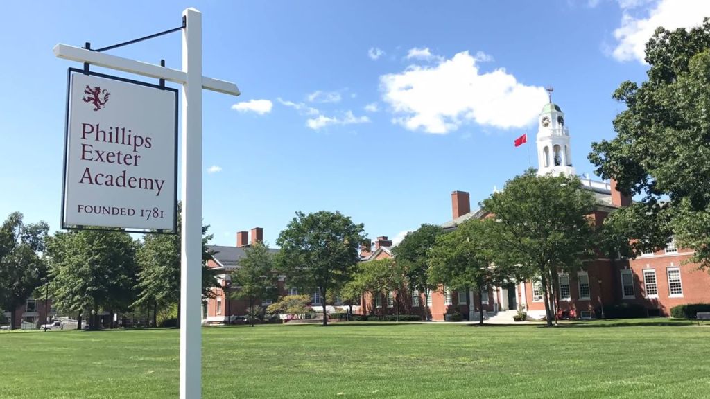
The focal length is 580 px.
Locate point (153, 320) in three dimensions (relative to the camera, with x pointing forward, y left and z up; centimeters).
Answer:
(6366, 2201, -1322)

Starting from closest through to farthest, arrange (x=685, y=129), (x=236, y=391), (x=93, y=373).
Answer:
(x=236, y=391) → (x=93, y=373) → (x=685, y=129)

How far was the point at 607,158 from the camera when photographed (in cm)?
3328

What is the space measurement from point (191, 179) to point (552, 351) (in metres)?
14.1

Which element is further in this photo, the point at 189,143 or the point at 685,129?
the point at 685,129

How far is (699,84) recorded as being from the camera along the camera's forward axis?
81.1 feet

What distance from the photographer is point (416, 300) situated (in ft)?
220

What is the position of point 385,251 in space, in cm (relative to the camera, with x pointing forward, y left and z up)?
(7194, -381, -646)

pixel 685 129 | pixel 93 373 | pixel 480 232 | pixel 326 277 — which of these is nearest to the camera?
pixel 93 373

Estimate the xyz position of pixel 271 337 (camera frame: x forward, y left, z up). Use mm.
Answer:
(29891, 4286, -7097)

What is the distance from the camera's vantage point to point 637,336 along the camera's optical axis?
73.9ft

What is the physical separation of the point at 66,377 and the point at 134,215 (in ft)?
32.1

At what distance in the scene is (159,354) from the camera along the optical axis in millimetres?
19391

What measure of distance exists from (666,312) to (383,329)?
84.1ft

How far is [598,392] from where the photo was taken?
896cm

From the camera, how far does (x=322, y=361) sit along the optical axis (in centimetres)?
1552

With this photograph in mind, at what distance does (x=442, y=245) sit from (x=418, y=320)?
1882 centimetres

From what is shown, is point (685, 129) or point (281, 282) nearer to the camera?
point (685, 129)

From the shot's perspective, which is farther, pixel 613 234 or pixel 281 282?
pixel 281 282

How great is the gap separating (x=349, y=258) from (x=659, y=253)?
27.1m

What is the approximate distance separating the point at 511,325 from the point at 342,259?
18.7m

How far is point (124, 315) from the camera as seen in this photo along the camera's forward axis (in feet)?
235

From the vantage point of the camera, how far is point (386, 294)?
68562mm
